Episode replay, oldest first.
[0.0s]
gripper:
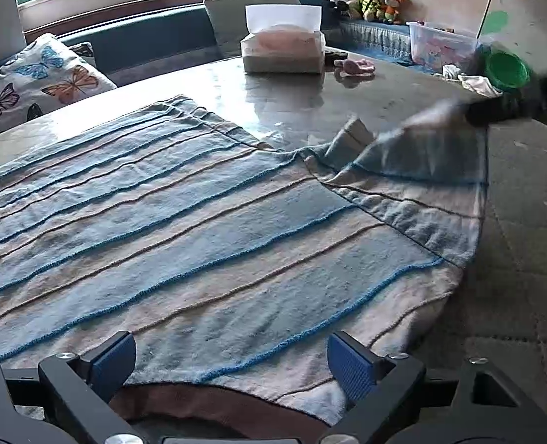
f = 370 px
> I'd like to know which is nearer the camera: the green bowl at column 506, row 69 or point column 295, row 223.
Point column 295, row 223 is nearer.
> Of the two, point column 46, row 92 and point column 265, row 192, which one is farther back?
That's point column 46, row 92.
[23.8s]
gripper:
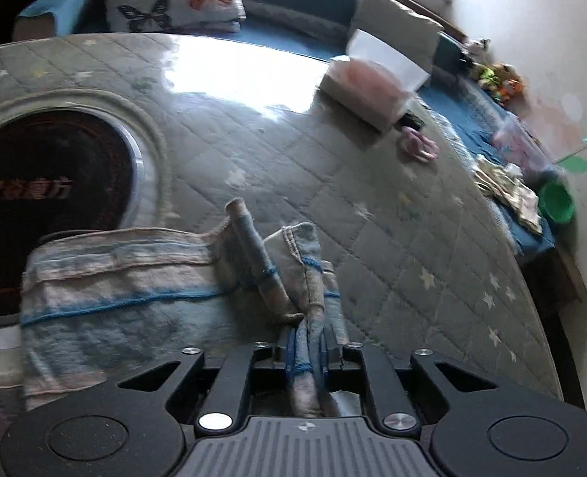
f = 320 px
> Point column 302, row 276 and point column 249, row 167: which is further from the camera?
I think point column 249, row 167.
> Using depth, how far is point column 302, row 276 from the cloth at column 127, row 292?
About 10.0 centimeters.
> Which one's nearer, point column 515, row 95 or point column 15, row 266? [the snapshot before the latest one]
Point column 515, row 95 is the nearer one.
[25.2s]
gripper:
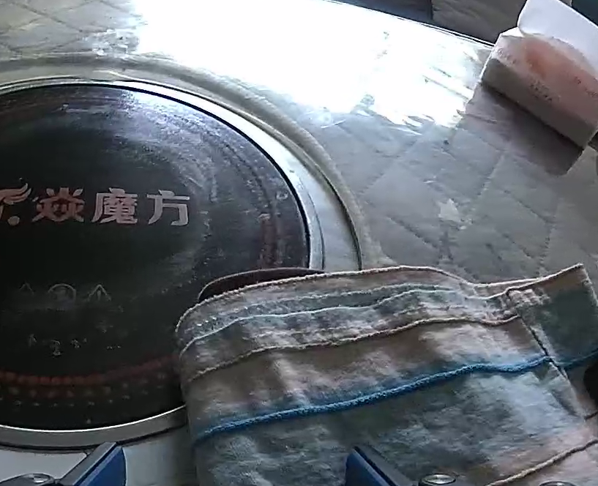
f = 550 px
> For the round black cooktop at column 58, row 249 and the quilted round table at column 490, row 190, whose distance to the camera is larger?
It's the quilted round table.
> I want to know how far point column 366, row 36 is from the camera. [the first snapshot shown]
The depth is 205.9 centimeters.
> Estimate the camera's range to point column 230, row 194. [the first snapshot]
The depth is 26.6 centimeters.
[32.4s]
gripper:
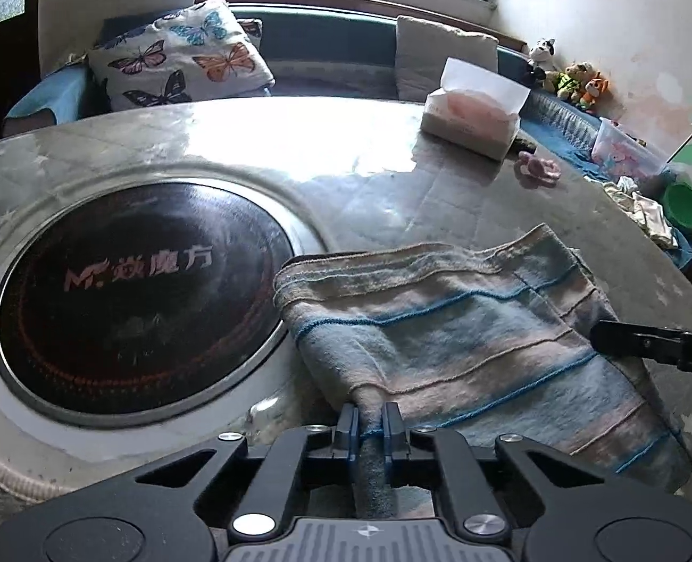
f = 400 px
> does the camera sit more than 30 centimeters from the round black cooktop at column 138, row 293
no
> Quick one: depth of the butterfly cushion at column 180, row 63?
Looks like 118.6 centimeters.
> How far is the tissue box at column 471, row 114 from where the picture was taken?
Close to 47.0 centimeters.
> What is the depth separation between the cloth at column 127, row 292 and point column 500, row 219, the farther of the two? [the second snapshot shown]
Roughly 95.9 centimeters.
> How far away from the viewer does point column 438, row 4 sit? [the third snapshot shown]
Estimated at 175.4 centimeters.
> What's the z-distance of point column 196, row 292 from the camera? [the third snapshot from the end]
Roughly 17.4 centimeters from the viewpoint.
